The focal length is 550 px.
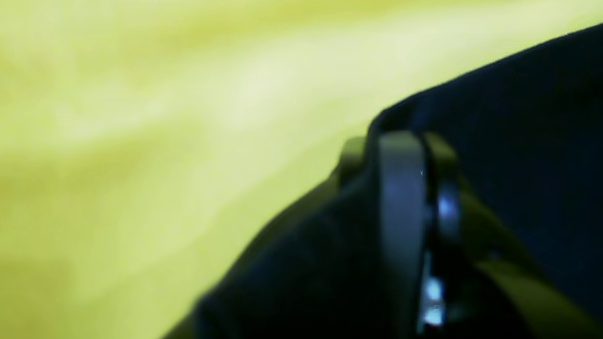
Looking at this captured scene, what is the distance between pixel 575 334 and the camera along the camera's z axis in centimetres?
7.0

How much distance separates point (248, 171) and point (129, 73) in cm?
3.5

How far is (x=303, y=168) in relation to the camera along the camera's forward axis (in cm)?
14.2

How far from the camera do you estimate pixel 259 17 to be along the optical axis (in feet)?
0.482

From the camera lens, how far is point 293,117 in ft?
0.473

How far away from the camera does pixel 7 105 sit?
0.128 m

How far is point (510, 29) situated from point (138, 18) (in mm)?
108

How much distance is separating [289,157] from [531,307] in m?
0.079

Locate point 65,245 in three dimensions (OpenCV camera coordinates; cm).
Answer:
(-5.0, 1.7, 12.6)

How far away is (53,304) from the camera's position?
0.123 metres

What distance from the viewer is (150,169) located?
0.436 feet

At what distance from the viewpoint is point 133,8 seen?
139mm

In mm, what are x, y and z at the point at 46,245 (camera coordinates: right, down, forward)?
(-53, 17, 125)

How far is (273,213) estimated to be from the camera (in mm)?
138

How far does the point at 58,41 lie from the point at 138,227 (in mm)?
45

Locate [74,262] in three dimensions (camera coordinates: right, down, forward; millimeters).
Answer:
(-48, 21, 125)
